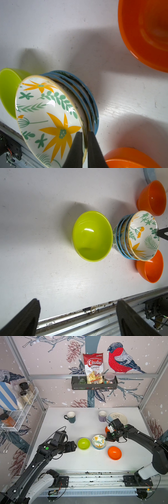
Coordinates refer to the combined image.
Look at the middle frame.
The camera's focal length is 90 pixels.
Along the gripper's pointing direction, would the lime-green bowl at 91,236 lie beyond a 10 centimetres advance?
Yes.
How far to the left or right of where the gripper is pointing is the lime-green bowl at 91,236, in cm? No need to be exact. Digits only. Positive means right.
+3
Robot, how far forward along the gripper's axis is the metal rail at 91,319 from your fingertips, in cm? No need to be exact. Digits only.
10
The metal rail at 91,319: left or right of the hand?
right
